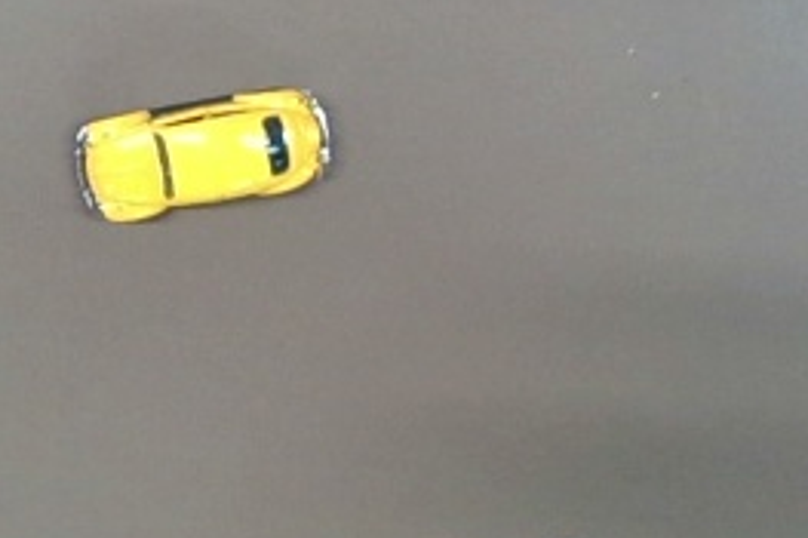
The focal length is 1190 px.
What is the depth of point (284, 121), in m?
0.519
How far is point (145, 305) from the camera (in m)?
0.552
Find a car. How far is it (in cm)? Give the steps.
Location: (204, 158)
Endpoints: (82, 178), (326, 130)
Span in pixels = √((326 - 82)² + (178 - 130)²) = 249 px
Real span ≈ 11.0 cm
Distance from the camera = focal length · real span / span in pixels = 1190 · 11.0 / 249 = 52.6 cm
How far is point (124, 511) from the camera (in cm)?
56.2
